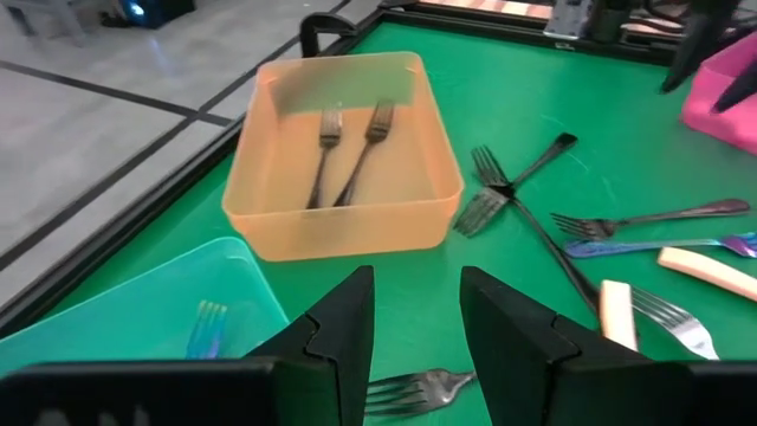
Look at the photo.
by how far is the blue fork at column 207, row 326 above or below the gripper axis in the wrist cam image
Down by 5 inches.
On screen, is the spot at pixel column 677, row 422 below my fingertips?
Yes.
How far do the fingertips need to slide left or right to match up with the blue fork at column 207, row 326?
Left by 5 inches.
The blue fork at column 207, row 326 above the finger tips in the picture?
No.
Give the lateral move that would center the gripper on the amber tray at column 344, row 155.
Left by 2 inches.
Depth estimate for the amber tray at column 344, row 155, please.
17 inches.
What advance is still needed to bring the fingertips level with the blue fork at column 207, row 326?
5 inches.
